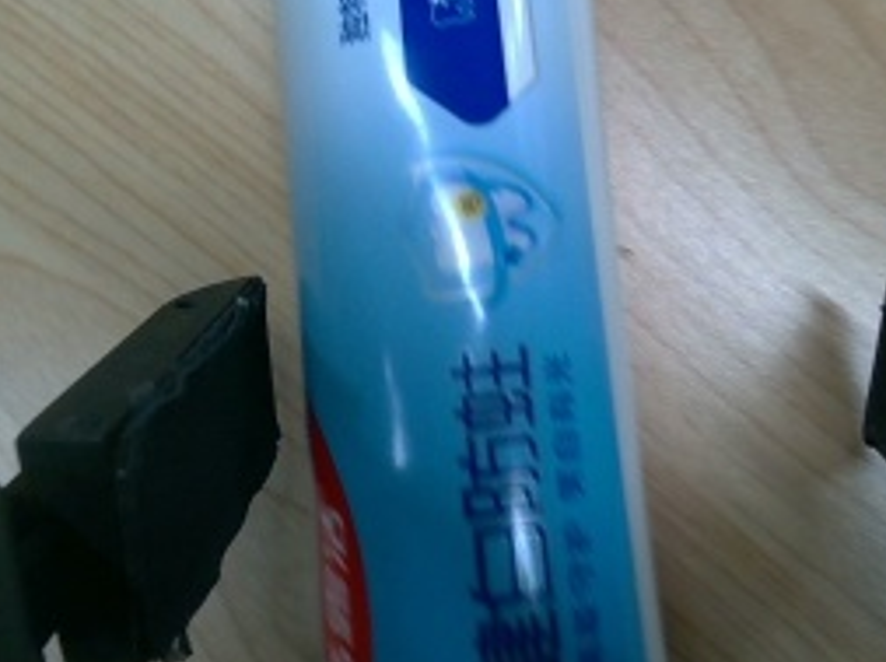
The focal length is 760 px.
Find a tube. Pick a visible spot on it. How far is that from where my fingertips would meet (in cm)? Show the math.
Where the fingertips would meet: pixel (563, 317), depth ≈ 11.2 cm
Tube: pixel (464, 288), depth ≈ 7.9 cm
Ahead = object depth - fingertip depth = 7.9 - 11.2 = -3.3 cm
Right of the fingertips ≈ -1.3 cm
Down from the fingertips ≈ -0.5 cm
Distance = √(ahead² + right² + down²) = √((-3.3)² + (-1.3)² + (-0.5)²) = 3.6 cm
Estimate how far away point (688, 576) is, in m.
0.11
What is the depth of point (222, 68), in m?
0.12
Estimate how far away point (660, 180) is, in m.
0.11
